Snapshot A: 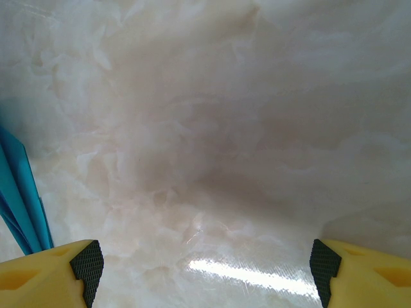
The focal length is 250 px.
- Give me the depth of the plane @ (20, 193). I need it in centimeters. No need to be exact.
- roughly 20 centimetres
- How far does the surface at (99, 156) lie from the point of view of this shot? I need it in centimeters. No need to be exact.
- roughly 15 centimetres
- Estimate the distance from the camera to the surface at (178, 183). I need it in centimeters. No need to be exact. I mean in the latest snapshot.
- roughly 12 centimetres
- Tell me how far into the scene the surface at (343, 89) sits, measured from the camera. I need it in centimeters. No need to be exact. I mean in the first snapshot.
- roughly 9 centimetres
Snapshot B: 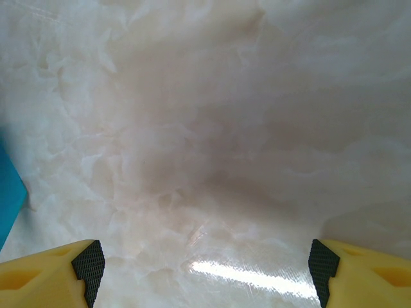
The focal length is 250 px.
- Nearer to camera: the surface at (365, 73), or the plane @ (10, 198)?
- the surface at (365, 73)
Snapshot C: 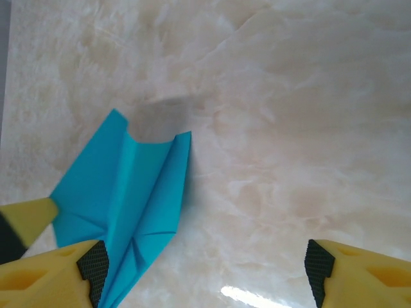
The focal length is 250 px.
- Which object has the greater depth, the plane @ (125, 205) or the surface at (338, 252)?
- the plane @ (125, 205)
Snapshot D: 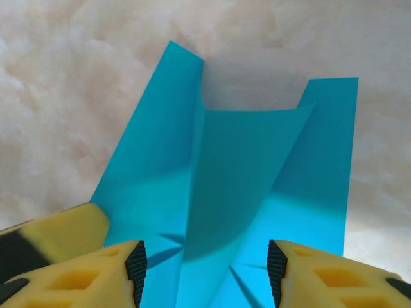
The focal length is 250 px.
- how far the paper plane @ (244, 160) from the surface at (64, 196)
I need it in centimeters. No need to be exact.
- roughly 14 centimetres
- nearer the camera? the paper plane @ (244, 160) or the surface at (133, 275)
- the surface at (133, 275)
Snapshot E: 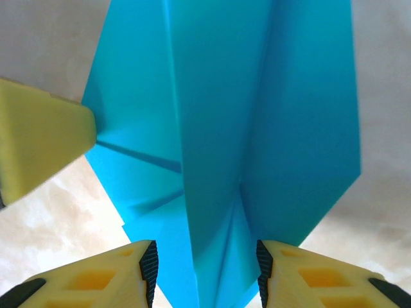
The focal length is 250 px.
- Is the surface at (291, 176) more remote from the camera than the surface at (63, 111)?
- yes
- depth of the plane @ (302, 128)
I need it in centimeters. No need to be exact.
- roughly 10 centimetres
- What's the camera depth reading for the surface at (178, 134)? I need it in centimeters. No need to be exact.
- roughly 11 centimetres
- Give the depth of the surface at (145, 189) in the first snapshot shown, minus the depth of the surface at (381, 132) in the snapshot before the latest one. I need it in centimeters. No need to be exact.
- 3 centimetres
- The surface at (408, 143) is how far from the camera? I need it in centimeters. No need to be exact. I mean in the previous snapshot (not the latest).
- roughly 11 centimetres
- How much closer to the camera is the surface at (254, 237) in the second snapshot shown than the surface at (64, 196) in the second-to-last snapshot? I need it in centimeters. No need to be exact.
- 8 centimetres
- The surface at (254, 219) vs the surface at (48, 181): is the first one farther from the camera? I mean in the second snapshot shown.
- no
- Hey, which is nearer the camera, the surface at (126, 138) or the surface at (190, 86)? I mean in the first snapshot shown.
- the surface at (190, 86)
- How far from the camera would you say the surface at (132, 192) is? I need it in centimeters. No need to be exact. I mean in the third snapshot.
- roughly 22 centimetres
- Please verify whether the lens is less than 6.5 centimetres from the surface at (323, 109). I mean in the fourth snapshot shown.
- no
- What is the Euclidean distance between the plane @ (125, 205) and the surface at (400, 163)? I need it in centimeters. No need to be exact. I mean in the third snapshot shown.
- roughly 20 centimetres
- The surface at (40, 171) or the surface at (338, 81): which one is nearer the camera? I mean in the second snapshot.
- the surface at (338, 81)
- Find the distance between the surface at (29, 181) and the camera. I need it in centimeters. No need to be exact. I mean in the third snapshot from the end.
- roughly 46 centimetres
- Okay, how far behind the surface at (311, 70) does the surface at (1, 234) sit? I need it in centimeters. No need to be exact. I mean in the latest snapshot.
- roughly 7 centimetres
